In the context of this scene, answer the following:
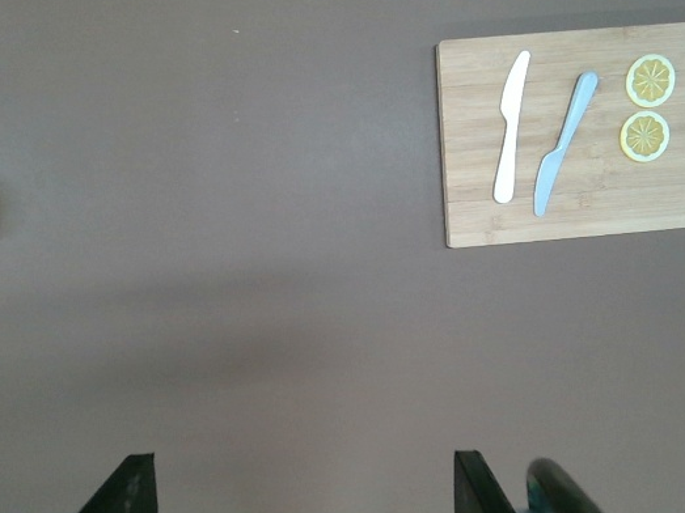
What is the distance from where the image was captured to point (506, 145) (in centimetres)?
59.9

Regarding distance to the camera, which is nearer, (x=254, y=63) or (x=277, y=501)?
(x=254, y=63)

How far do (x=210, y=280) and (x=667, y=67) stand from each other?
602 mm

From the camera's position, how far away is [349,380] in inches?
25.10

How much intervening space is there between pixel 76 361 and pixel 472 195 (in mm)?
524

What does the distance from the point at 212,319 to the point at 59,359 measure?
0.197m

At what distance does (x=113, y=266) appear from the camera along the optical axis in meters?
0.607

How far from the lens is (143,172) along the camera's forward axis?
597 millimetres

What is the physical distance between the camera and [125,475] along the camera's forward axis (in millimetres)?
130

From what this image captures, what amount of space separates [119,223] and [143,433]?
0.877ft

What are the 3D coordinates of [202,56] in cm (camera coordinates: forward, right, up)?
(58.7, -16.1, 22.9)

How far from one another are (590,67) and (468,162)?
18.1cm

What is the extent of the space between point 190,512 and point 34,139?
0.501 metres

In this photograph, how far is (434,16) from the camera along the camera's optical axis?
596mm

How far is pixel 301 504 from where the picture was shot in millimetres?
653

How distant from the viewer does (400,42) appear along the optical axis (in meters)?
0.597

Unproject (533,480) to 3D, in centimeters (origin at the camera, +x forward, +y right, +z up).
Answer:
(12.5, 4.8, -5.7)

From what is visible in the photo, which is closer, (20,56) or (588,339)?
(20,56)

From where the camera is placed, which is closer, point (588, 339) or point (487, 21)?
point (487, 21)

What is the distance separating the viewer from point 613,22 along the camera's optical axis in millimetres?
607

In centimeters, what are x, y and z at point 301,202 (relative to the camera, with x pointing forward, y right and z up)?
(61.1, -4.9, 6.5)
